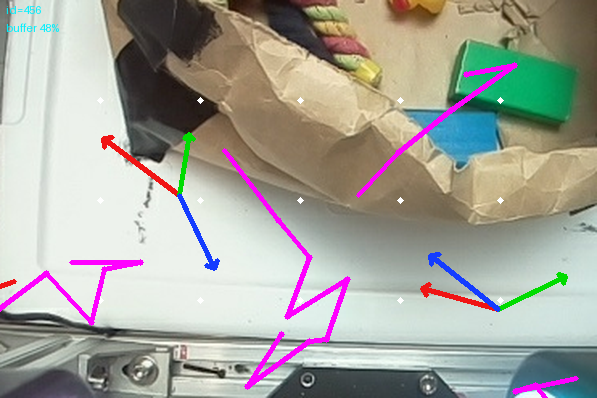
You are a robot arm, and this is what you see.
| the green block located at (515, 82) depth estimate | 27.2 cm |
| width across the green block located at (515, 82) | 3.4 cm |
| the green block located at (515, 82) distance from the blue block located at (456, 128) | 3.9 cm |
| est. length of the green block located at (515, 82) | 6.4 cm |
